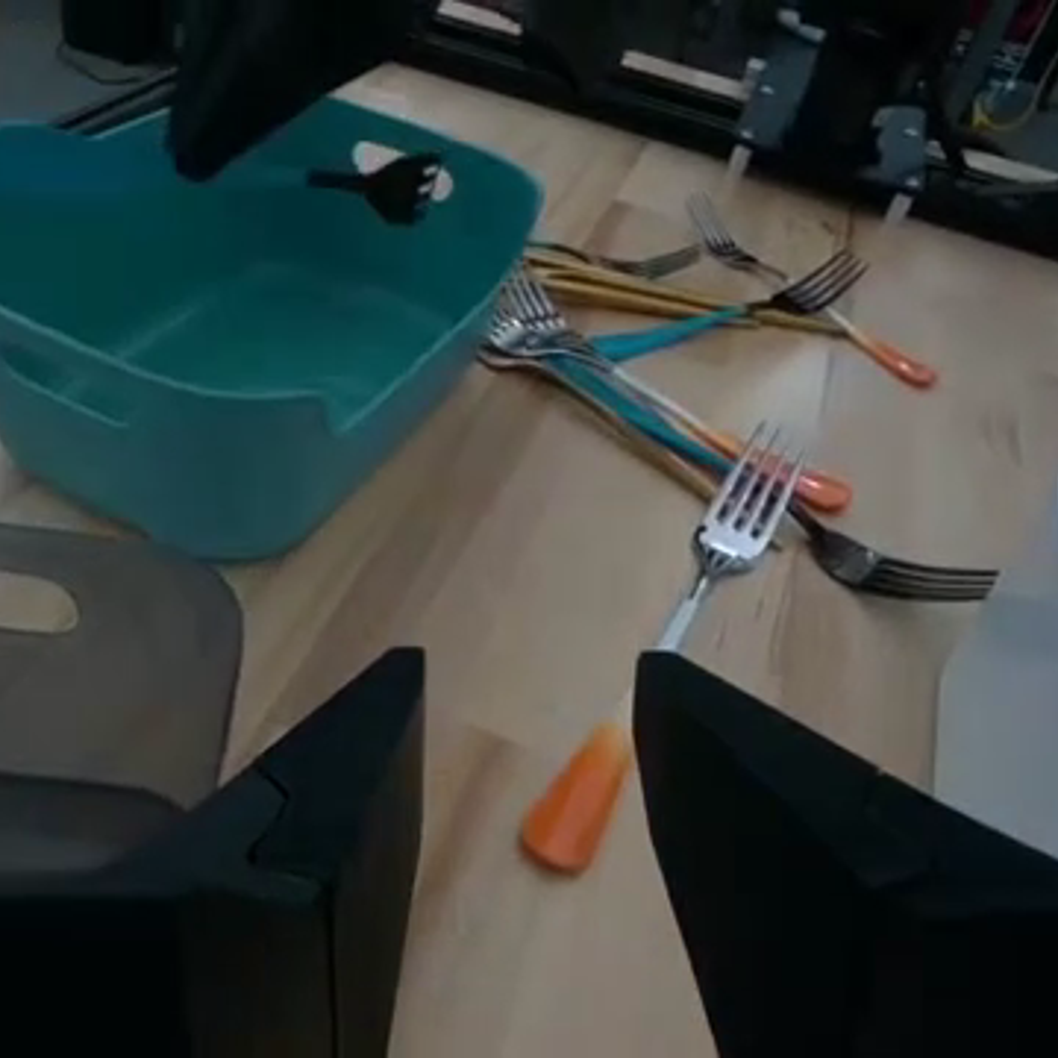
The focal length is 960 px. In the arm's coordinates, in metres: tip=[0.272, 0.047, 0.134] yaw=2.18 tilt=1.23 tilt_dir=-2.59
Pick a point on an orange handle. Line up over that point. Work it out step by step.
Orange handle: at (574, 812)
Where the gripper would land: below the picture
Gap right in the picture ≈ 0.045 m
Gap up in the picture ≈ 0.082 m
Picture right, in the arm's axes = (cos(yaw), sin(yaw)) = (cos(2.18), sin(2.18)) = (-0.572, 0.820)
Picture up, in the arm's axes = (-sin(yaw), cos(yaw)) = (-0.820, -0.572)
Move = gap right × picture right + gap up × picture up = 0.045 × (-0.572, 0.820) + 0.082 × (-0.820, -0.572) = (-0.093, -0.010) m
Target = tip + move = (0.272, 0.047) + (-0.093, -0.010) = (0.179, 0.037) m
Distance to move = √((-0.093)² + (-0.010)²) = 0.094 m
Lined up to begin with (within 0.02 m)? 0.094 ≥ 0.02, so no
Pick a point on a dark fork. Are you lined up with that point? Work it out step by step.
Dark fork: at (894, 577)
Where the gripper would land: below the picture
Gap right in the picture ≈ 0.171 m
Gap up in the picture ≈ 0.188 m
Picture right, in the arm's axes = (cos(yaw), sin(yaw)) = (cos(2.18), sin(2.18)) = (-0.572, 0.820)
Picture up, in the arm's axes = (-sin(yaw), cos(yaw)) = (-0.820, -0.572)
Move = gap right × picture right + gap up × picture up = 0.171 × (-0.572, 0.820) + 0.188 × (-0.820, -0.572) = (-0.252, 0.033) m
Target = tip + move = (0.272, 0.047) + (-0.252, 0.033) = (0.020, 0.080) m
Distance to move = √((-0.252)² + 0.033²) = 0.254 m
Lined up (within 0.02 m)? 0.254 ≥ 0.02, so no
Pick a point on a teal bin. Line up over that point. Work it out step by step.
Teal bin: at (221, 333)
Where the gripper would land: below the picture
Gap right in the picture ≈ -0.092 m
Gap up in the picture ≈ 0.289 m
Picture right, in the arm's axes = (cos(yaw), sin(yaw)) = (cos(2.18), sin(2.18)) = (-0.572, 0.820)
Picture up, in the arm's axes = (-sin(yaw), cos(yaw)) = (-0.820, -0.572)
Move = gap right × picture right + gap up × picture up = -0.092 × (-0.572, 0.820) + 0.289 × (-0.820, -0.572) = (-0.184, -0.241) m
Target = tip + move = (0.272, 0.047) + (-0.184, -0.241) = (0.088, -0.194) m
Distance to move = √((-0.184)² + (-0.241)²) = 0.303 m
Lined up to begin with (within 0.02 m)? 0.303 ≥ 0.02, so no
